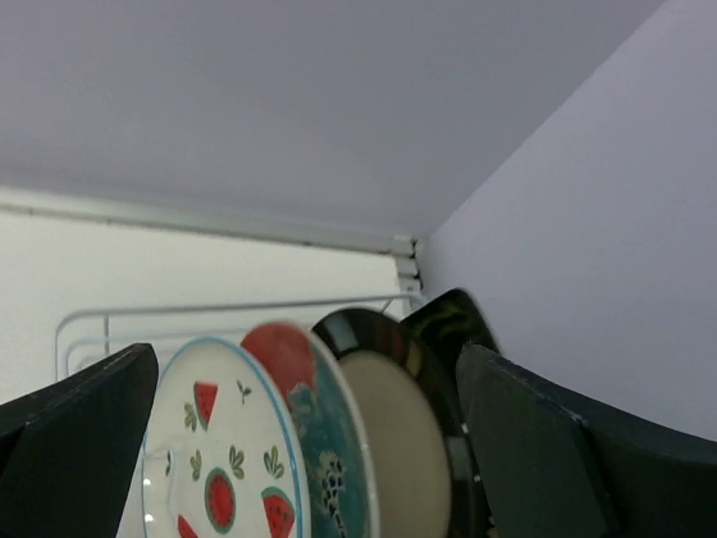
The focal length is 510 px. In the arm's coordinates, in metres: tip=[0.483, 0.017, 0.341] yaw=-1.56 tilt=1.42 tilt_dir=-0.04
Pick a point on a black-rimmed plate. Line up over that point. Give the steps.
Black-rimmed plate: at (430, 495)
Spot straight below the gripper: (180, 510)
Error right in the picture ≈ 0.135 m
Error up in the picture ≈ -0.007 m (measured in the arm's xy plane; from this camera angle, the point appears above the landing spot)
Picture right, in the arm's axes = (cos(yaw), sin(yaw)) = (cos(-1.56), sin(-1.56)) = (0.011, -1.000)
Picture up, in the arm's axes = (-sin(yaw), cos(yaw)) = (1.000, 0.011)
Move = error right × picture right + error up × picture up = 0.135 × (0.011, -1.000) + (-0.007) × (1.000, 0.011) = (-0.006, -0.135) m
Target = tip + move = (0.483, 0.017) + (-0.006, -0.135) = (0.477, -0.118) m
Length of the move = √((-0.006)² + (-0.135)²) = 0.135 m
Already lined up (within 0.02 m)? 0.135 ≥ 0.02, so no
